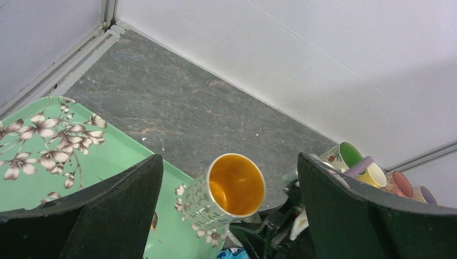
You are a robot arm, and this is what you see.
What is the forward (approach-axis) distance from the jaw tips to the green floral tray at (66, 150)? 16.1cm more.
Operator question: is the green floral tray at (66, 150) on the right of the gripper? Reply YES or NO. NO
